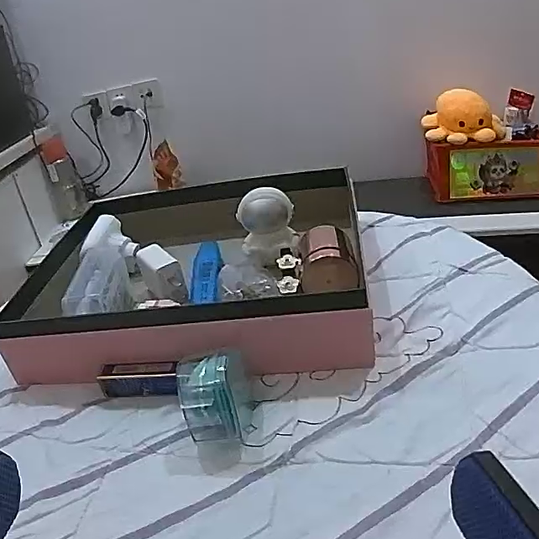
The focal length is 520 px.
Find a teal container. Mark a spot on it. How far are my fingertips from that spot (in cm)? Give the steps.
Where the fingertips would meet: at (236, 451), depth ≈ 12.9 cm
Teal container: at (211, 403), depth ≈ 29.0 cm
Ahead = object depth − fingertip depth = 29.0 − 12.9 = 16.1 cm
Right of the fingertips ≈ -1.2 cm
Down from the fingertips ≈ 1.7 cm
Straight-line distance = √(ahead² + right² + down²) = √(16.1² + (-1.2)² + 1.7²) = 16.2 cm
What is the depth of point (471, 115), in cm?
110.0
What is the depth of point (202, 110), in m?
1.421
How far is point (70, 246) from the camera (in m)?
0.499
